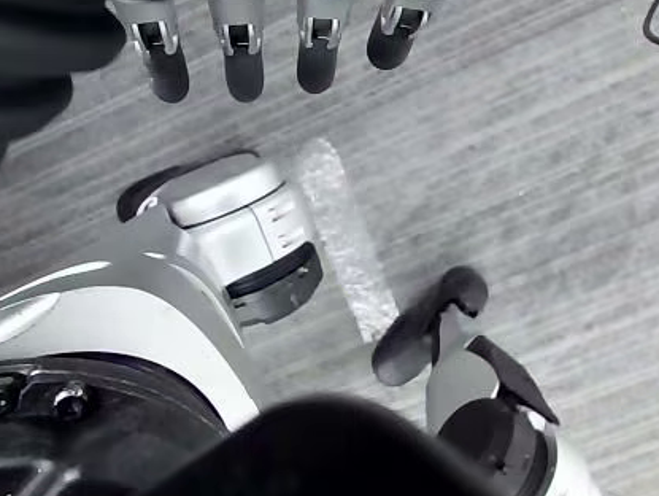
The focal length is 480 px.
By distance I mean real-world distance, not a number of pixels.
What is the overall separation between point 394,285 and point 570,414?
30.8 cm

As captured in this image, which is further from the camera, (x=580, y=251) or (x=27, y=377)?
(x=580, y=251)

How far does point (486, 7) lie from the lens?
0.600 m

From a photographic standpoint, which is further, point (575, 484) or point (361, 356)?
point (361, 356)

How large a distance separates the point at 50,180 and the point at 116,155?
9.5 cm

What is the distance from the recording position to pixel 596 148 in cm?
65.6

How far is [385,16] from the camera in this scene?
145 millimetres

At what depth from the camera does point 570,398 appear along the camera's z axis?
2.376 feet

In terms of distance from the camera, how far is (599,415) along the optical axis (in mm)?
735

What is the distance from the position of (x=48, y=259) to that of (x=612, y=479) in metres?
0.842

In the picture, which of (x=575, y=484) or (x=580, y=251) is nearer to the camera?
(x=575, y=484)

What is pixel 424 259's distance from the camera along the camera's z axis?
2.158ft

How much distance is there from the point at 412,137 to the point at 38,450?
1.916 feet

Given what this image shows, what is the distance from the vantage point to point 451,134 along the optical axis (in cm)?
62.7

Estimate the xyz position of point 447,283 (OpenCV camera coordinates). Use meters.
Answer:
(0.147, 0.045, 0.650)

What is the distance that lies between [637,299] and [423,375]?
0.296 m

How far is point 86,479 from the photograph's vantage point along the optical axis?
0.087 m

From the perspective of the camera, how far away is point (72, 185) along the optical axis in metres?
0.574

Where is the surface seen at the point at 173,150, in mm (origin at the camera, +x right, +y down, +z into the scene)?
(-198, -125, 582)

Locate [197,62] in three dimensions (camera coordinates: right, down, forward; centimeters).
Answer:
(-16.2, -22.9, 56.3)

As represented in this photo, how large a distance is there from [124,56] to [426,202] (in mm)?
423

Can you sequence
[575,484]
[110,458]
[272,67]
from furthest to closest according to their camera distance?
[272,67] > [575,484] > [110,458]

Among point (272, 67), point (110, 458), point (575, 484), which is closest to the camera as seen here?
point (110, 458)
